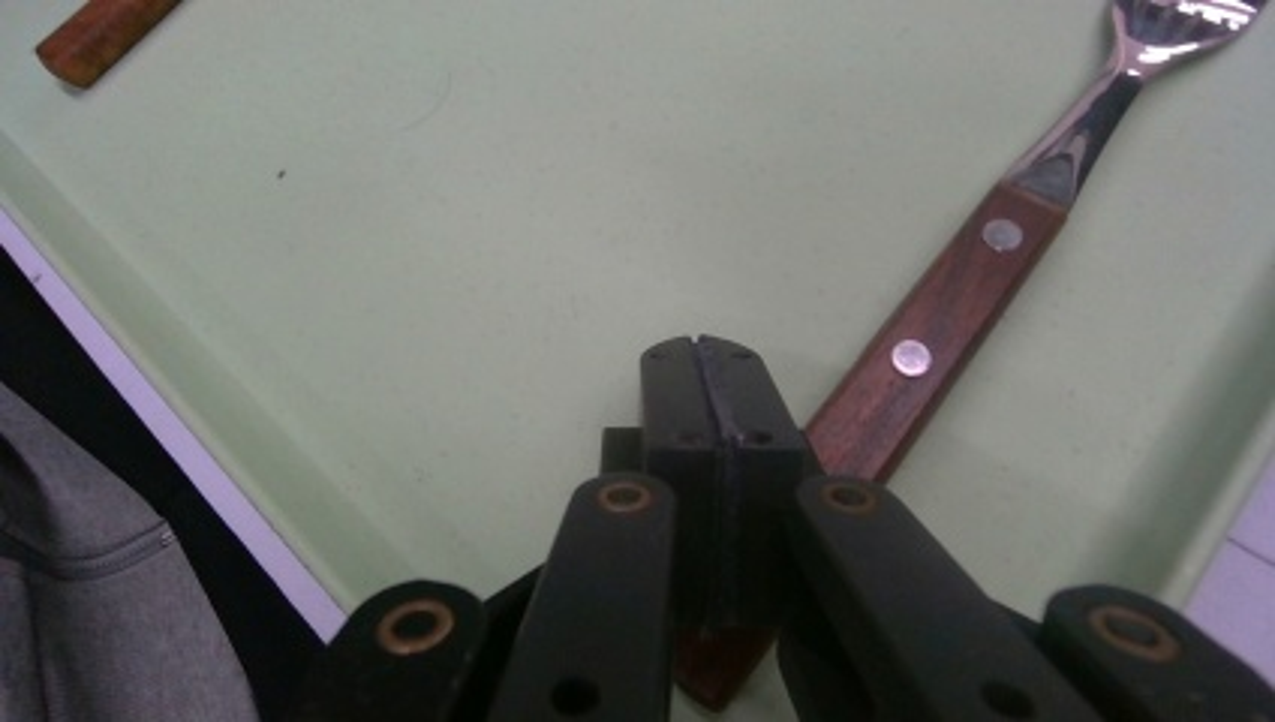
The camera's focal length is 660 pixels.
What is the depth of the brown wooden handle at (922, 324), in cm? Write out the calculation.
Real size ≈ 1.4 cm
Edge pixels: (897, 307), (968, 357)
Apparent size = sqrt((968 - 897)^2 + (357 - 307)^2) = 87 px
Depth = focal length * real size / apparent size = 660 * 1.4 / 87 = 10.6 cm
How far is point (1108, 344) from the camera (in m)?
0.110
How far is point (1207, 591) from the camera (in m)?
0.096
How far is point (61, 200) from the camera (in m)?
0.181
